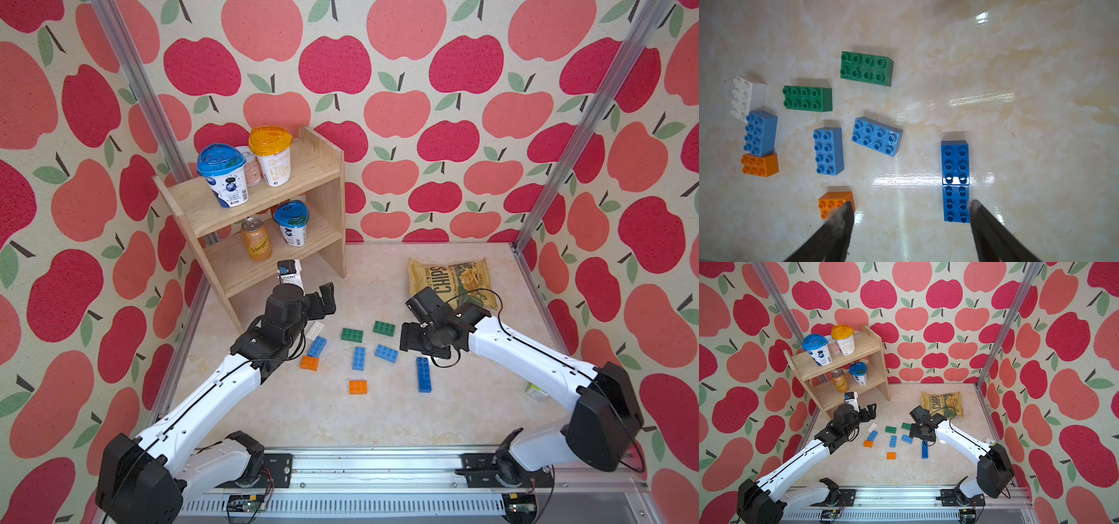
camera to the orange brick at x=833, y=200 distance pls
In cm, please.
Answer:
22.5
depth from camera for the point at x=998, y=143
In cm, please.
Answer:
18.4
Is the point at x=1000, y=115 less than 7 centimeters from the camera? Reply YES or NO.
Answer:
NO.
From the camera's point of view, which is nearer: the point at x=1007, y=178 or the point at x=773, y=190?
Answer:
point at x=1007, y=178
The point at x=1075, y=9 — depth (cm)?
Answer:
15.3
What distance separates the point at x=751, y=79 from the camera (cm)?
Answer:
23.3
